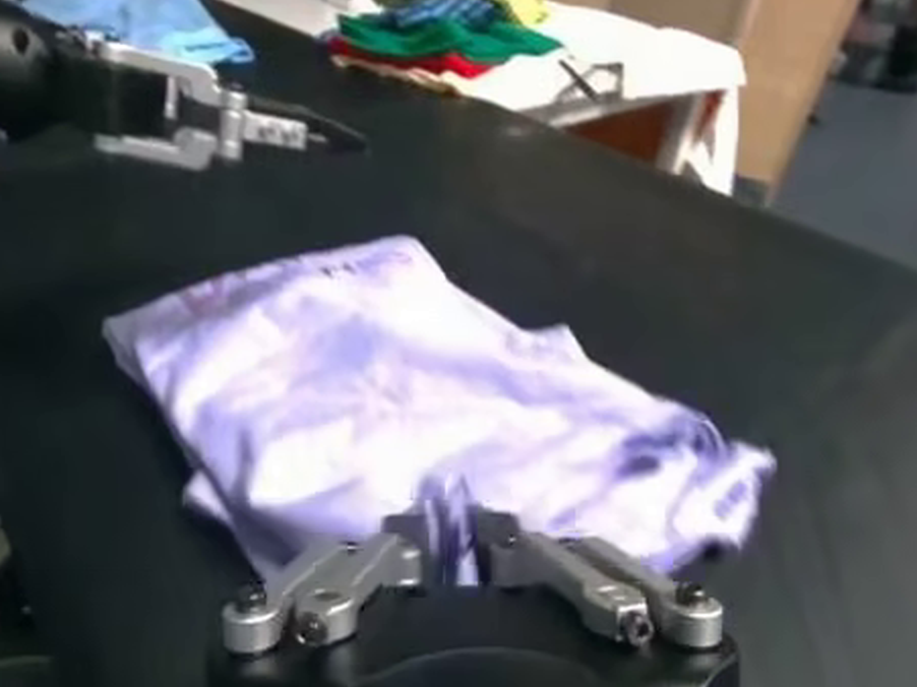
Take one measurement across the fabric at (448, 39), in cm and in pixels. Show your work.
Real size ≈ 31.4 cm
Opposite edges: (340, 34), (557, 45)
Size in the image = sqrt((557 - 340)^2 + (45 - 34)^2) = 217 px
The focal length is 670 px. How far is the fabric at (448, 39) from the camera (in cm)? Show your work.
Depth = focal length * real size / size in the image = 670 * 31.4 / 217 = 96.9 cm
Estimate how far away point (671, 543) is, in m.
0.265
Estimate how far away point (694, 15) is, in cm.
199.9
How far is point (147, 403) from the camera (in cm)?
35.1
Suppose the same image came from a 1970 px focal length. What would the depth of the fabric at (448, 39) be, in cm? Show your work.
Depth = focal length * real size / size in the image = 1970 * 31.4 / 217 = 285.1 cm
